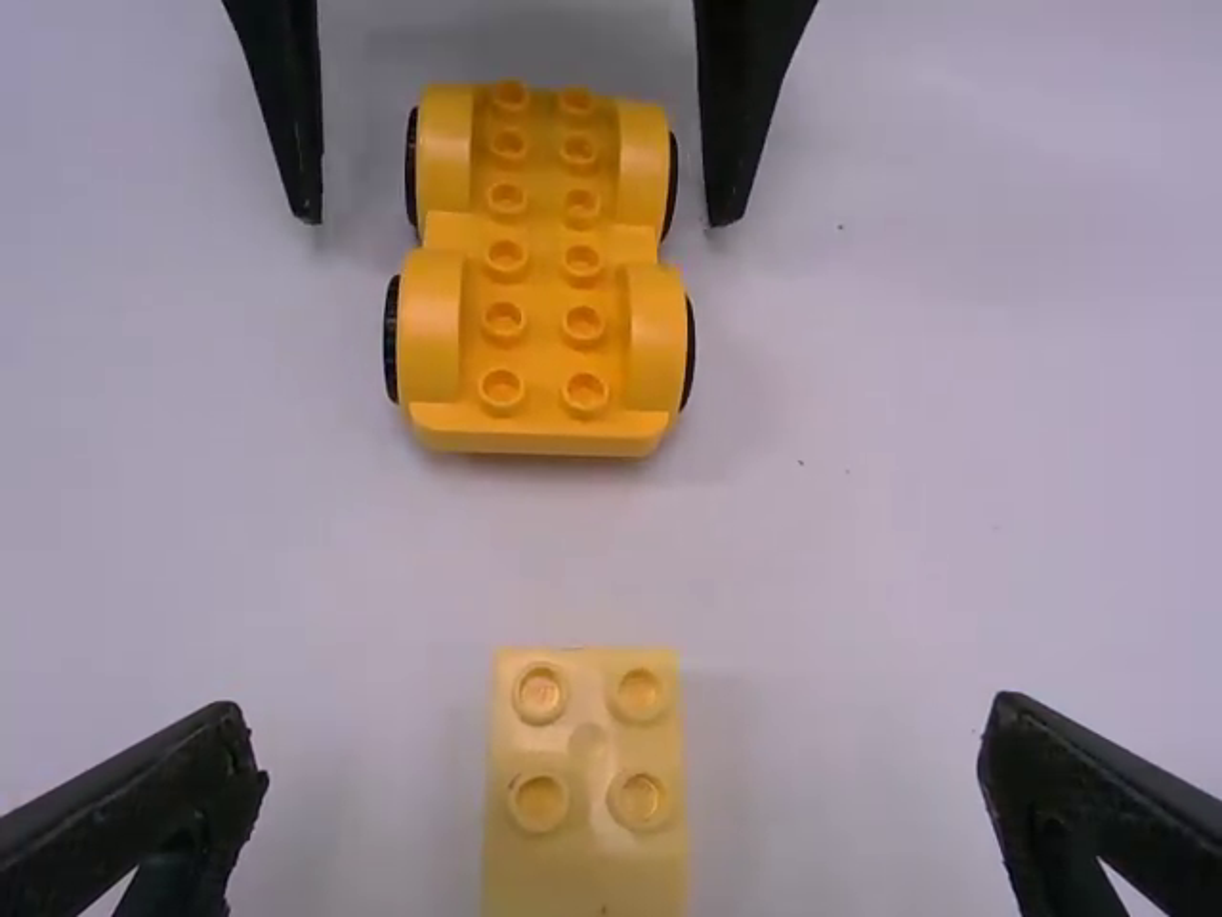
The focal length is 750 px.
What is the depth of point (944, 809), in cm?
14.4
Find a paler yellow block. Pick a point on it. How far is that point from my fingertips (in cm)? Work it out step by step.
Where the fingertips would meet: at (618, 742), depth ≈ 9.5 cm
Paler yellow block: at (583, 803), depth ≈ 11.6 cm
Ahead = object depth - fingertip depth = 11.6 - 9.5 = 2.1 cm
Right of the fingertips ≈ -0.5 cm
Down from the fingertips ≈ 1.7 cm
Distance = sqrt(ahead^2 + right^2 + down^2) = sqrt(2.1^2 + (-0.5)^2 + 1.7^2) = 2.7 cm
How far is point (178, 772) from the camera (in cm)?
8.0
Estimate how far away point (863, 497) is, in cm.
17.0
